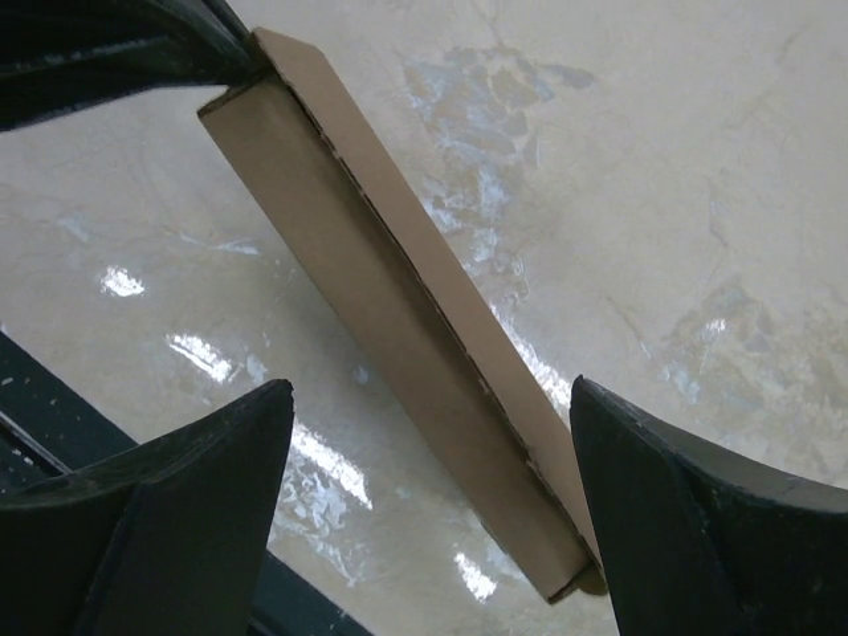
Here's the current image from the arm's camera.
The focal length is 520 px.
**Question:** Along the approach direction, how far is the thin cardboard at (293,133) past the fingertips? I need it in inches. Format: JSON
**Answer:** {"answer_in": 2.9}

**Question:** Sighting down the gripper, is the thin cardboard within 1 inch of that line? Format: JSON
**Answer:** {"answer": false}

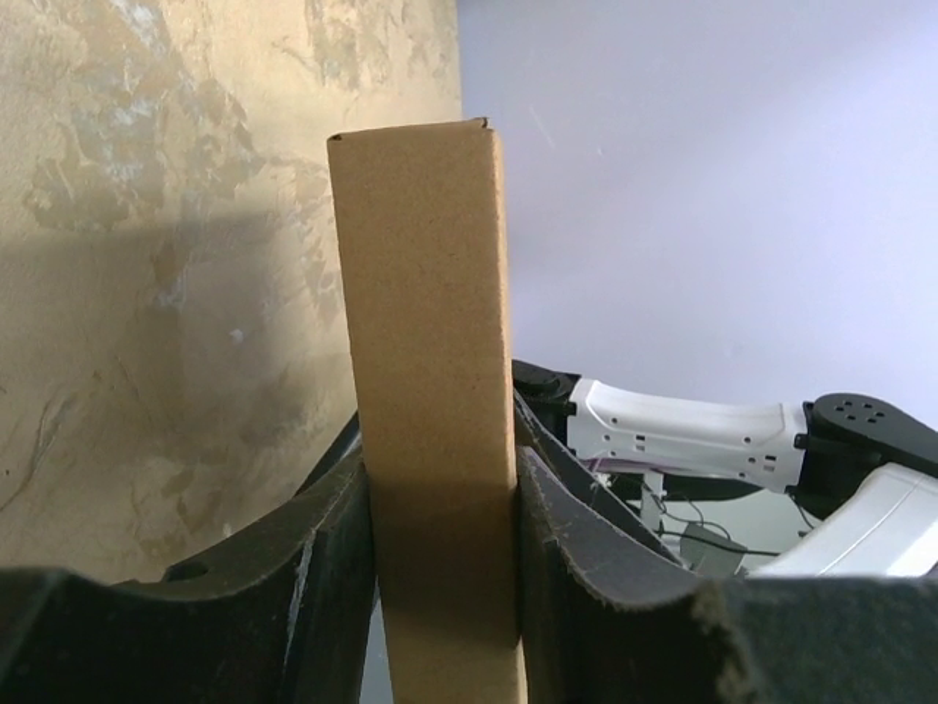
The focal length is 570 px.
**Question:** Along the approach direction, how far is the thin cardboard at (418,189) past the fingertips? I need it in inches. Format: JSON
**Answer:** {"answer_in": 0.4}

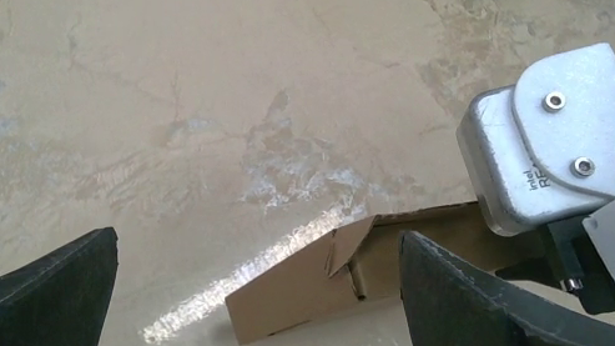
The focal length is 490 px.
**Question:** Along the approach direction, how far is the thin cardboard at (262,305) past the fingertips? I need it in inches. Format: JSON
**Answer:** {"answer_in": 1.6}

